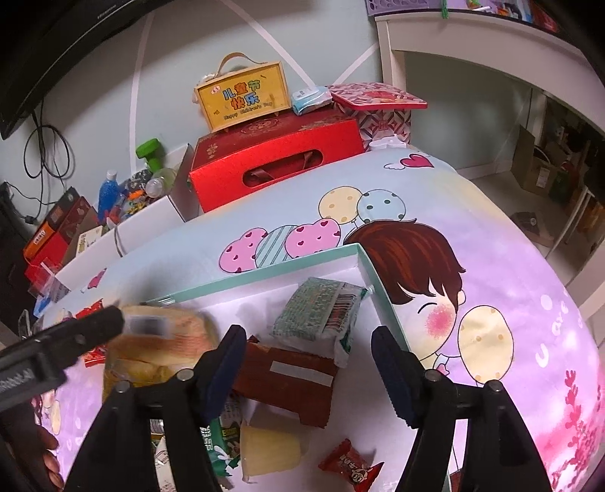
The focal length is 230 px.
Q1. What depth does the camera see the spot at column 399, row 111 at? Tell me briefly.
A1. Close to 17.3 in.

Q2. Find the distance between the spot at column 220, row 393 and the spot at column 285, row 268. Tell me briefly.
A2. 5.7 in

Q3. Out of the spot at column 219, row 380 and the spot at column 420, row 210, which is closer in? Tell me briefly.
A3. The spot at column 219, row 380, it seems.

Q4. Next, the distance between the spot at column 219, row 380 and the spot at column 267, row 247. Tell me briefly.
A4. Close to 7.8 in.

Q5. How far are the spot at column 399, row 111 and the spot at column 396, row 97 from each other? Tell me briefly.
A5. The distance is about 1.8 in.

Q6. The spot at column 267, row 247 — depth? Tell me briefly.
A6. Looks like 10.4 in.

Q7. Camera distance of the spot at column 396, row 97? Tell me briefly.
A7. 15.6 in from the camera.

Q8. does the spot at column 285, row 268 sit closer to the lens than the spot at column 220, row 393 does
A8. nope

